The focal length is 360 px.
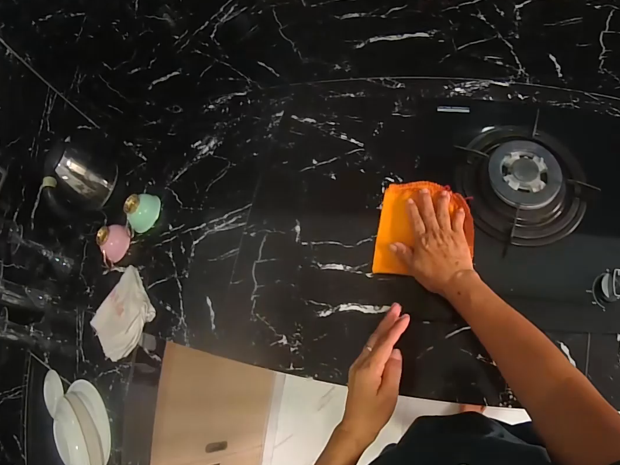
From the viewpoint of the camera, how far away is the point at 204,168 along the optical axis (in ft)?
2.598

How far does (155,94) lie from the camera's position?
963 mm

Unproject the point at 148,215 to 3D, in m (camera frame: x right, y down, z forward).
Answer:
(-0.378, -0.045, 0.781)

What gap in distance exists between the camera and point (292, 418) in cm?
136.6

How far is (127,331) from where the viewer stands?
0.676m

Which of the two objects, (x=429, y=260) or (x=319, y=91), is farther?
(x=319, y=91)

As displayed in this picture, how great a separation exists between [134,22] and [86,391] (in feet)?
2.745

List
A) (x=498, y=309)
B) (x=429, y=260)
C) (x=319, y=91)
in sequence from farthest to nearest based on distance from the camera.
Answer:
(x=319, y=91)
(x=429, y=260)
(x=498, y=309)

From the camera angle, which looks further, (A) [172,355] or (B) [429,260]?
(A) [172,355]

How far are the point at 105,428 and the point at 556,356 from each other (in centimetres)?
85.2

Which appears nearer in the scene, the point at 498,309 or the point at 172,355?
the point at 498,309

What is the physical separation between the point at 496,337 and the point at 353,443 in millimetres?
203

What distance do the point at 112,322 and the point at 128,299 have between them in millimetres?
75

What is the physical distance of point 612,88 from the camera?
1.591ft

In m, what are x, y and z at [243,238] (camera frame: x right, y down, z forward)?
(-0.124, 0.010, 0.666)

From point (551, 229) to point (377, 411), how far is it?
0.370 metres

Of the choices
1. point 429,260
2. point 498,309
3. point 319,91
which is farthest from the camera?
point 319,91

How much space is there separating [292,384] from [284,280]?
36.23 inches

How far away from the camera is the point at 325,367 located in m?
0.521

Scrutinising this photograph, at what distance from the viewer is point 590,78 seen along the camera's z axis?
494 millimetres

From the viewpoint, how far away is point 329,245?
594 millimetres

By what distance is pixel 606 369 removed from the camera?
35.7cm

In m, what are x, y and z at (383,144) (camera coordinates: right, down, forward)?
(0.129, -0.163, 0.633)
